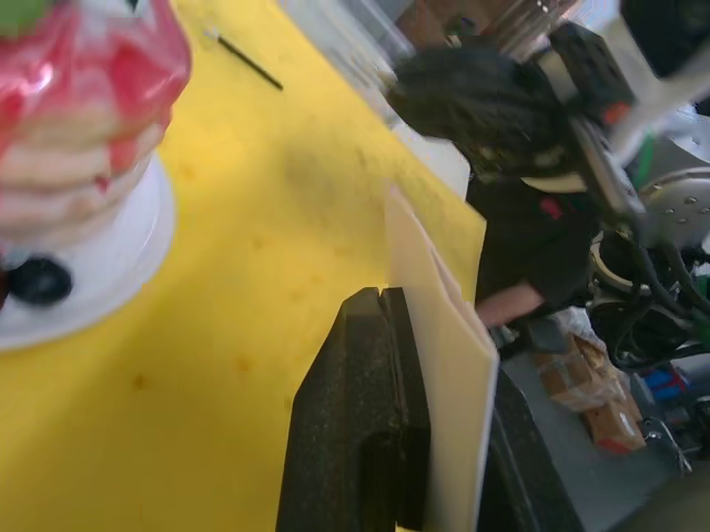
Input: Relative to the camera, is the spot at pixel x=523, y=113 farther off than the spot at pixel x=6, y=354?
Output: Yes
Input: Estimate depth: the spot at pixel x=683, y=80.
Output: Around 6.4in
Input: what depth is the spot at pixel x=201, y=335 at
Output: Around 5.4in
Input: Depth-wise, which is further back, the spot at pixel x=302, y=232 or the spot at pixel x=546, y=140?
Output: The spot at pixel x=302, y=232
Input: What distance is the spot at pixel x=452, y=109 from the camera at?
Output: Around 5.9in
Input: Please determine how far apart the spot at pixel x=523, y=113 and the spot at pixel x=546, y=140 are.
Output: Around 0.7in
